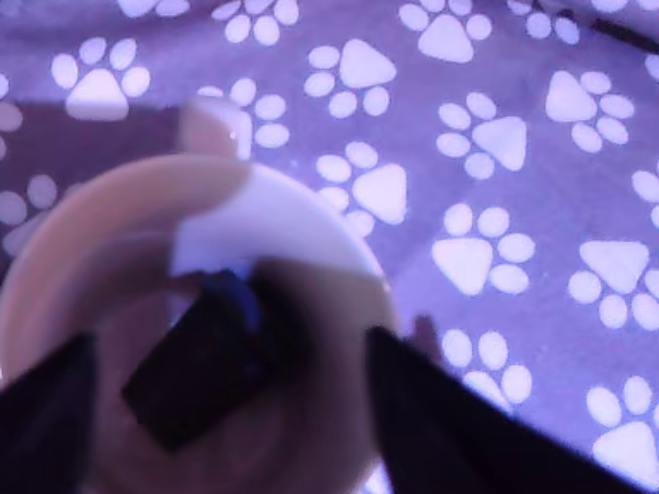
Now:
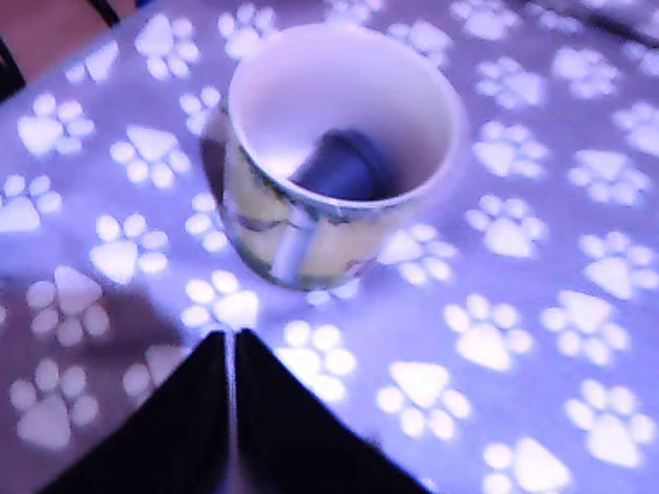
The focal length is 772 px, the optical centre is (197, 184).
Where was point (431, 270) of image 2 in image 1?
hidden
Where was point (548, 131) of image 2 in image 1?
[538, 213]
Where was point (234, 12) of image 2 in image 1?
[75, 52]
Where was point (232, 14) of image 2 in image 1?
[72, 55]
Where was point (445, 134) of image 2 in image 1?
hidden
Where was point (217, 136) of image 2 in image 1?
hidden
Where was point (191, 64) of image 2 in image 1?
[11, 138]
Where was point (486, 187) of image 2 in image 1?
[451, 317]
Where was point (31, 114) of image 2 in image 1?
out of view
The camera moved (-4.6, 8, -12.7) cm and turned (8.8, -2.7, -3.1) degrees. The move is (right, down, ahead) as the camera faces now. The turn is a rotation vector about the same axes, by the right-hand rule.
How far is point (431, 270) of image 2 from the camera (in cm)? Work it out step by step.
Same point in image 1: hidden, so can't triangulate
Depth ≈ 32.8 cm
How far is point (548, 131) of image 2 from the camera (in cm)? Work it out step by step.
Same point in image 1: (538, 213)
Lens distortion: small
Without the rotation = (538, 213) rotated by (-8.8, 2.7, 3.1) degrees = (584, 356)
Parallax in y = 356 - 131 = 225 px
Pixels from centre = 356 - 184 = 172 px
Depth = (focal length × move down - pixels from centre × move ahead) / parallax = (772 × 8 - 172 × (-12.7)) / 225 = (6176 - (-2184.4)) / 225 = 8360.4 / 225 = 37.2 cm
